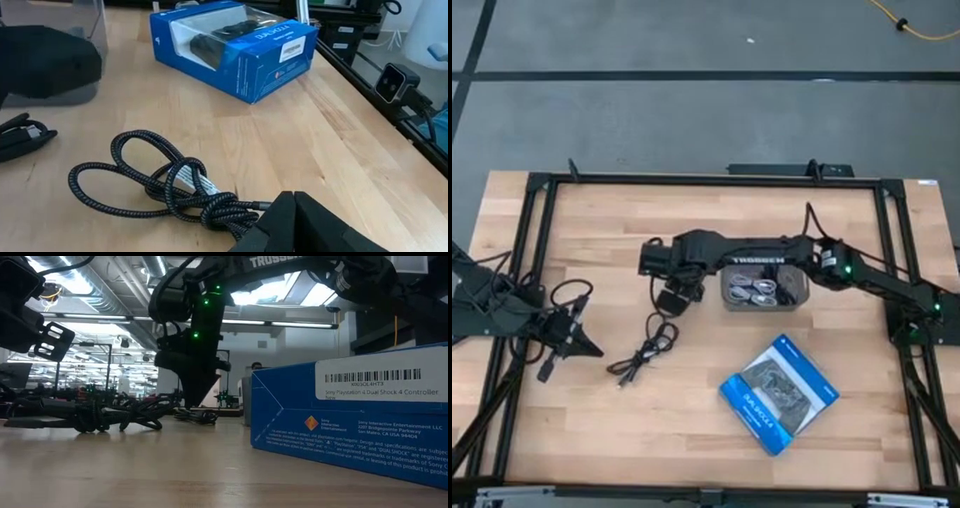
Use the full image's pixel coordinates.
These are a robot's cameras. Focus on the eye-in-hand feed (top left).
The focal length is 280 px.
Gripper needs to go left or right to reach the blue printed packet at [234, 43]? Left
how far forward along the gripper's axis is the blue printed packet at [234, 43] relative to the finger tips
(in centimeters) 27.3 cm
